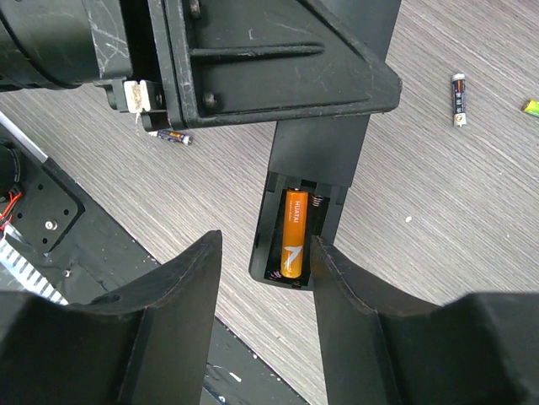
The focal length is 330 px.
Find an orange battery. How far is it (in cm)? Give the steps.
Pixel: (296, 198)
Endpoints: (290, 278), (298, 190)
Span in pixels = sqrt((298 - 290)^2 + (278 - 190)^2) = 88 px
Actual span: about 4.3 cm
Depth = focal length * actual span / span in pixels = 330 * 4.3 / 88 = 16.1 cm
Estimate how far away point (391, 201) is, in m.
0.291
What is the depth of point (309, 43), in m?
0.119
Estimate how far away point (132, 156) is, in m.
0.332
